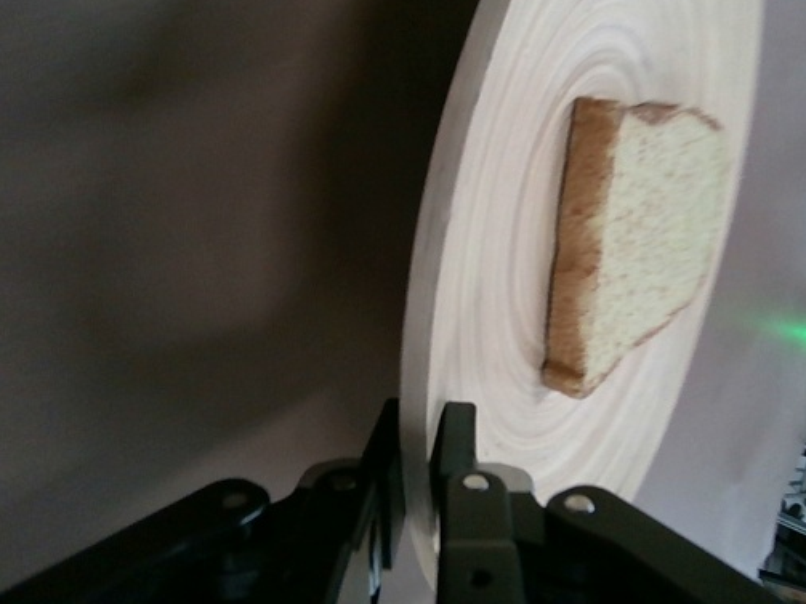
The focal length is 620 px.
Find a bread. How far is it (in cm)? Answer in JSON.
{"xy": [635, 244], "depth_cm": 23.8}
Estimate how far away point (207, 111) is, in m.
0.14
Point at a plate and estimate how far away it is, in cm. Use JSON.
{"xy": [619, 45], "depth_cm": 22.2}
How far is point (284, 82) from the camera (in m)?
0.16
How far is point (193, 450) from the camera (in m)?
0.16
